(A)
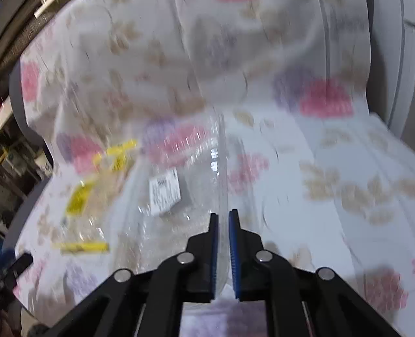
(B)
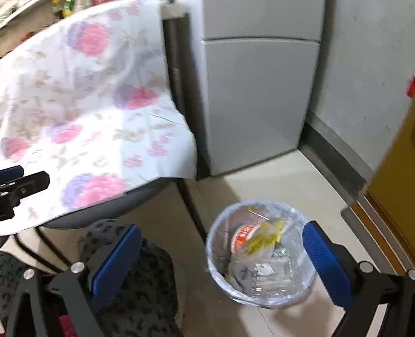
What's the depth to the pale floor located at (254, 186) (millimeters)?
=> About 894 millimeters
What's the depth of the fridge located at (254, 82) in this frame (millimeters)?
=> About 650 millimeters
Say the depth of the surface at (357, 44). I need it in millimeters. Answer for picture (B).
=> About 504 millimeters
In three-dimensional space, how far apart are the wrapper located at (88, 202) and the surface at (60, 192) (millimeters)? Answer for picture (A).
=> About 167 millimeters
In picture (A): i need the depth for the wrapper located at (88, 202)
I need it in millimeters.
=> About 272 millimeters
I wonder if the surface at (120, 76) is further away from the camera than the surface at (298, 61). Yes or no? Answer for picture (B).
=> No
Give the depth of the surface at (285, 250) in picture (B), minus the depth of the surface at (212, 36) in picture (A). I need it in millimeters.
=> 280 millimeters
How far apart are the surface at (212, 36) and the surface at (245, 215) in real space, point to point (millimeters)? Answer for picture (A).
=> About 253 millimeters
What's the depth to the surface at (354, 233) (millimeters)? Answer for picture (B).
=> About 661 millimeters
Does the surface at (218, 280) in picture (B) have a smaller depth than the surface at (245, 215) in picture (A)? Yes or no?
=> No
